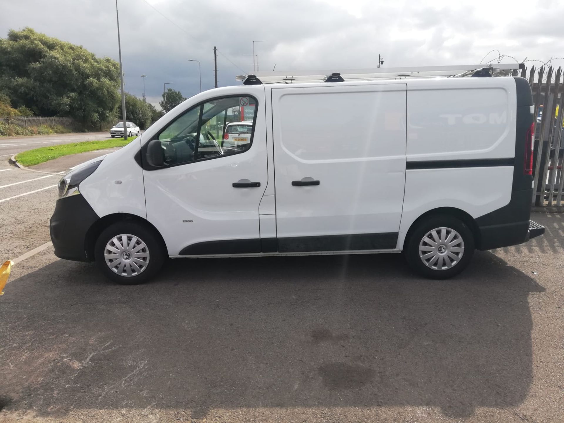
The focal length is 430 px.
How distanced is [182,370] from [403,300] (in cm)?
228

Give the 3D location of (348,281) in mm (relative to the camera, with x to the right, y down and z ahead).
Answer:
(746, 787, 4816)

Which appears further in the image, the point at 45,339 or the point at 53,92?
the point at 53,92

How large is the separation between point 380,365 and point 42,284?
12.6 feet

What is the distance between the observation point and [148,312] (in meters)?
4.12

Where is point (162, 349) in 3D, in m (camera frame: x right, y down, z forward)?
(-0.95, 1.10, 3.45)

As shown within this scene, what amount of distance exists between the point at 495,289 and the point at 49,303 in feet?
15.2

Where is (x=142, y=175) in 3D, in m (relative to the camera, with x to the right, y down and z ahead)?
(-1.47, -0.38, 4.54)

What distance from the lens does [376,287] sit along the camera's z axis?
4.64m

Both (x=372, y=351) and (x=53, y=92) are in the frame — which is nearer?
(x=372, y=351)

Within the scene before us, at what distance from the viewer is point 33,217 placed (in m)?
7.93

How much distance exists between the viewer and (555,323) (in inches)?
150

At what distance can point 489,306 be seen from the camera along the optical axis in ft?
13.7

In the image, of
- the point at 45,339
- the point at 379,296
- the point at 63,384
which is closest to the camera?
the point at 63,384

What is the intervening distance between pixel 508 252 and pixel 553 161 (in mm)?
2839

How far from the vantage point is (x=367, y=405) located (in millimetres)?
2758

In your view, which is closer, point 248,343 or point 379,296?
point 248,343

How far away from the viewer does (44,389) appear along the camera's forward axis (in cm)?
296

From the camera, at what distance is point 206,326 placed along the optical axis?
3822mm

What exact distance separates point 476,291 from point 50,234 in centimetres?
469

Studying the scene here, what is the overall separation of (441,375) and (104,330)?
9.14 ft

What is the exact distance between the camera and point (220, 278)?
197 inches

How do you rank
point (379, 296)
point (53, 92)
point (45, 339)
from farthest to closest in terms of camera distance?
point (53, 92)
point (379, 296)
point (45, 339)
